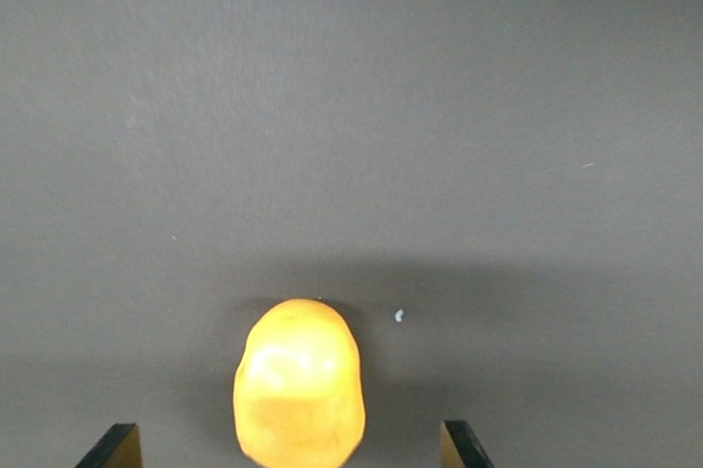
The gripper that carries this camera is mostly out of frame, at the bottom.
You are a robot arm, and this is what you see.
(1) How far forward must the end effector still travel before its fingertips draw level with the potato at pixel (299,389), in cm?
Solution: 6.5 cm
